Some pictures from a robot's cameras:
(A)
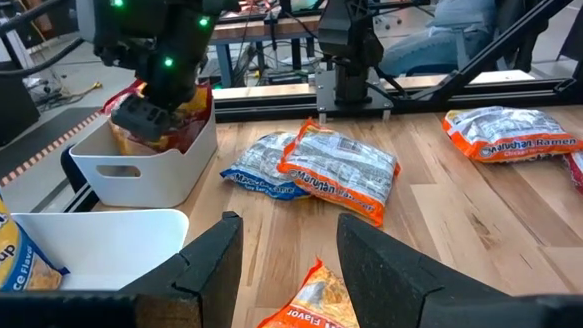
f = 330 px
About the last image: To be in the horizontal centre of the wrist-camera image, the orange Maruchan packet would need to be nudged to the left.
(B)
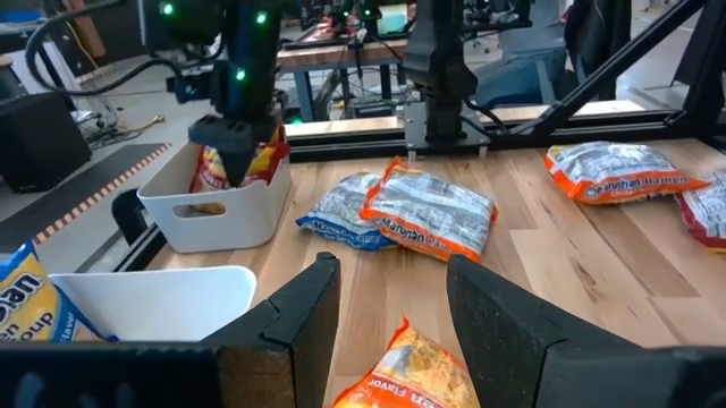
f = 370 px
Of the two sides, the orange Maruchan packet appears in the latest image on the right.
